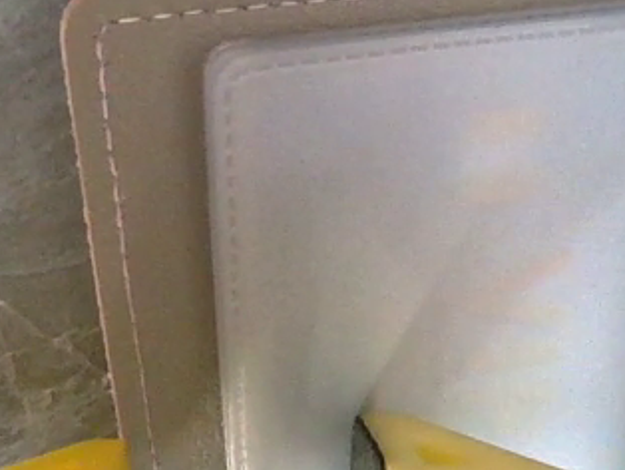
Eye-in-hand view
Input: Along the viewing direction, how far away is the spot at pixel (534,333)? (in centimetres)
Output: ~9.5 cm
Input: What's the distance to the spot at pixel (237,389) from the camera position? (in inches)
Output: ~3.7 in
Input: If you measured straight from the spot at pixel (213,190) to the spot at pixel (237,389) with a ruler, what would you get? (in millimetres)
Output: ~25 mm
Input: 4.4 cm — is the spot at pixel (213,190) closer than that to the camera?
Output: No
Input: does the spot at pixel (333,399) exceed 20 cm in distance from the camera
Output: No
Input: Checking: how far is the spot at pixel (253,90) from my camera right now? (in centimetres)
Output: ~7.7 cm
